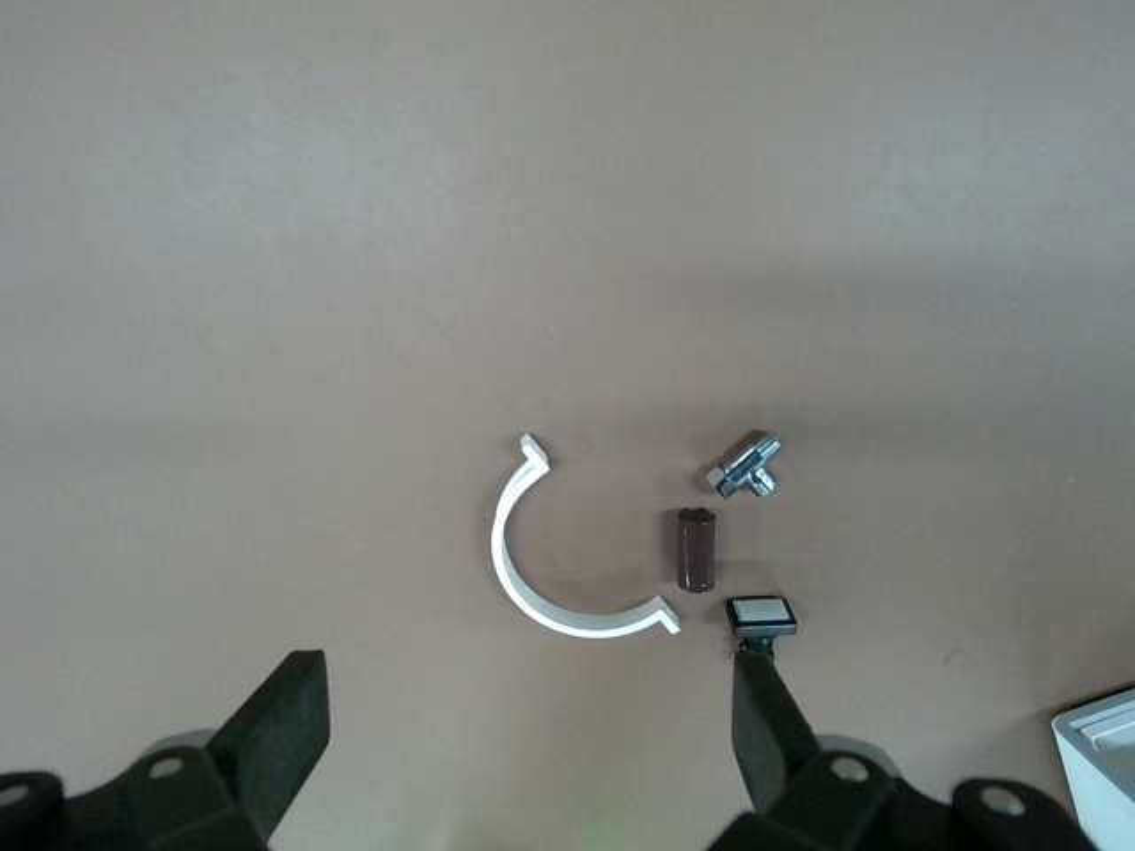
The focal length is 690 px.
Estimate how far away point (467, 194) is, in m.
0.476
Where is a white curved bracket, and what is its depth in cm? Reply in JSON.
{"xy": [577, 624], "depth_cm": 55.4}
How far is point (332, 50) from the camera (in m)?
0.450
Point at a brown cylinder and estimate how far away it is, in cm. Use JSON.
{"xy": [696, 522], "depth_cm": 52.1}
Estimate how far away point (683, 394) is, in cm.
51.8
